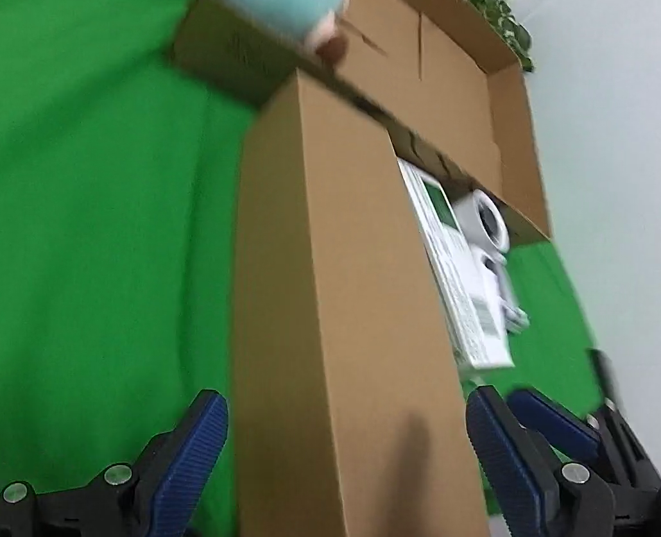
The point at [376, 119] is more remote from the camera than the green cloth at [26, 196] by 0.145m.
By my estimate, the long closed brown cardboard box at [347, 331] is 0.150m from the camera.
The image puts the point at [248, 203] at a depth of 0.230m.
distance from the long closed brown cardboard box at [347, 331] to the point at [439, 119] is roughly 0.393m
